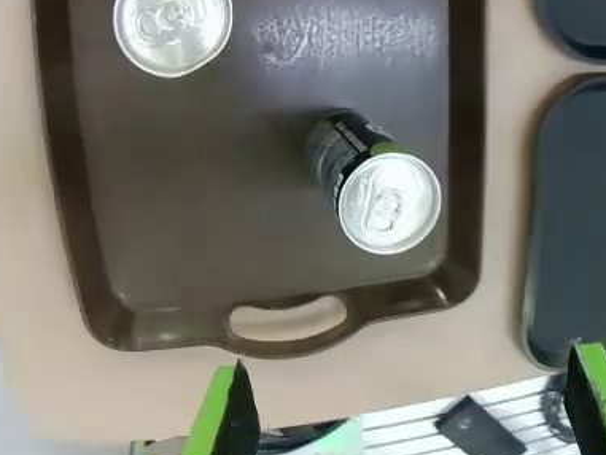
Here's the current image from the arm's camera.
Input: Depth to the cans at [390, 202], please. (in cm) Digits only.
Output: 27.5
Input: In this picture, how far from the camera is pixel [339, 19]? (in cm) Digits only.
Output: 35.4
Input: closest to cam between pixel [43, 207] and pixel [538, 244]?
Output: pixel [43, 207]
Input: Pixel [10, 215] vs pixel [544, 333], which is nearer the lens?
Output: pixel [10, 215]
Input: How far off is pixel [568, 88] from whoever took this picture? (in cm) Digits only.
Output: 39.8
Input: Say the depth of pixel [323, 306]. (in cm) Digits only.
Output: 42.7
